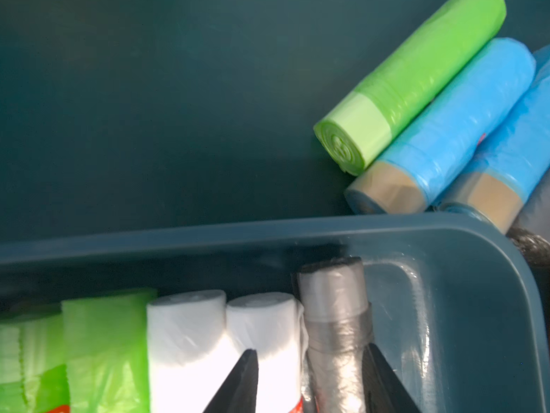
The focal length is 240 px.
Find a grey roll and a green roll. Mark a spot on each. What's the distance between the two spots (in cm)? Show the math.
Grey roll: at (333, 290), depth: about 13.2 cm
Green roll: at (389, 98), depth: about 15.5 cm
Gap across the image: about 11.8 cm
Depth gap = 15.5 - 13.2 = 2.3 cm
Straight-line distance = sqrt(gap across the image^2 + depth gap^2) = sqrt(11.8^2 + 2.3^2) = 12.0 cm
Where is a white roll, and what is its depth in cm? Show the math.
Pixel: (194, 355)
Edges: (148, 353), (236, 349)
Size in the image = sqrt((236 - 148)^2 + (353 - 349)^2) = 88 px
Real size: about 4.5 cm
Depth = focal length * real size / size in the image = 240 * 4.5 / 88 = 12.3 cm
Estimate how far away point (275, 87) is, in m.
0.185
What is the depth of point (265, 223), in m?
0.104
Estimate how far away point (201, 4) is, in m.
0.182
